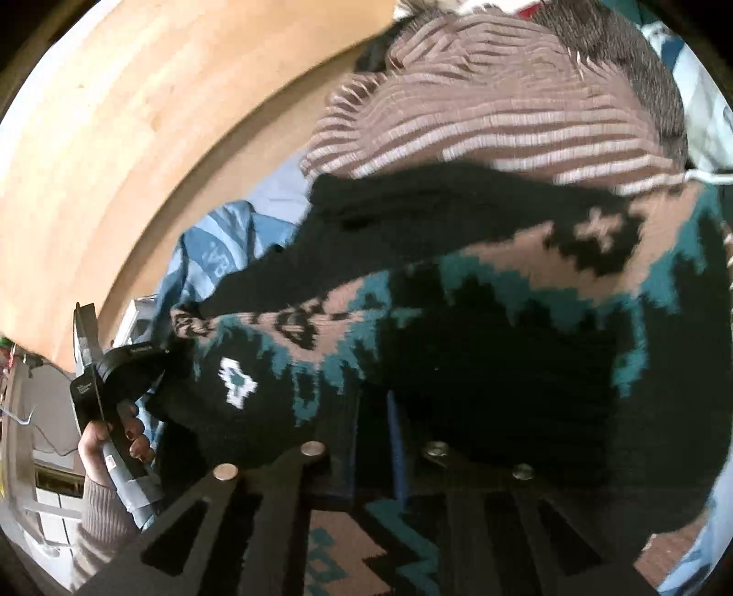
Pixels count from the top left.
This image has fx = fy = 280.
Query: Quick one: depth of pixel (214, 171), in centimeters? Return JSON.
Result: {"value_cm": 38.5}
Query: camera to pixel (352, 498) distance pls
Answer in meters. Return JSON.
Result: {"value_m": 0.057}
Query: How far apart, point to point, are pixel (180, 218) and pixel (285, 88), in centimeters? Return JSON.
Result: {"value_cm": 29.0}
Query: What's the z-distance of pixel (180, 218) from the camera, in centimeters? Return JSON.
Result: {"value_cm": 41.2}
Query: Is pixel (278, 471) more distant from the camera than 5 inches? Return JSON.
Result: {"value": false}
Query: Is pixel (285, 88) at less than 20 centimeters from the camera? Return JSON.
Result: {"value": false}
